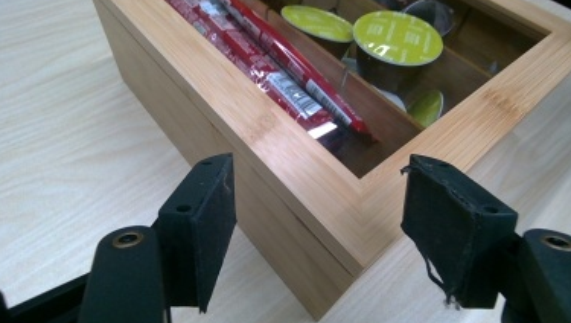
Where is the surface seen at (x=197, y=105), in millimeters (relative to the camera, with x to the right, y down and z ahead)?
(-40, -25, 153)

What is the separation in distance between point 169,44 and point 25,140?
0.141 metres

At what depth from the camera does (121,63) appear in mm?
243

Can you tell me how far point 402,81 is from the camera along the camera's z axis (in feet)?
0.654

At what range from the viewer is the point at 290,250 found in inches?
5.91

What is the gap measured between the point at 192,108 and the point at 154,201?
0.252 feet

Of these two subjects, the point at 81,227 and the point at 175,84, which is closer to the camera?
the point at 175,84

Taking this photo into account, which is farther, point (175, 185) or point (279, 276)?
point (175, 185)

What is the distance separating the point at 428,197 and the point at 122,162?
0.199 meters

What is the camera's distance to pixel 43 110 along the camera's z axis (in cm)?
24.1

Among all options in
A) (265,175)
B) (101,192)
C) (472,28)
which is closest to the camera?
(265,175)

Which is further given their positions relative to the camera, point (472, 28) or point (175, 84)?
point (472, 28)

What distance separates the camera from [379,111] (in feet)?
0.558

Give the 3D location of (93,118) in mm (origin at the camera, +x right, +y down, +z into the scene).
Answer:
(-138, -31, 241)

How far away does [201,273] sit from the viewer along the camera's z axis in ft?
0.239

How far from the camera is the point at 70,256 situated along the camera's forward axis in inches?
7.19

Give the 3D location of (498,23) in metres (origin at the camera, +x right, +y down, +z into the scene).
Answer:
(0.149, -0.096, 0.225)

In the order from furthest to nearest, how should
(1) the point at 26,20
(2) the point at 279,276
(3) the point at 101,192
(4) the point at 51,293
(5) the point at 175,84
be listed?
1. (1) the point at 26,20
2. (3) the point at 101,192
3. (2) the point at 279,276
4. (5) the point at 175,84
5. (4) the point at 51,293

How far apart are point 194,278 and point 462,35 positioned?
0.875ft

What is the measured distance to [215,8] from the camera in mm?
206

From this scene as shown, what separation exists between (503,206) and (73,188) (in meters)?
0.225

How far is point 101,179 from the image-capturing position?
0.212 meters

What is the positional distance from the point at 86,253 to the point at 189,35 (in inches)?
5.16
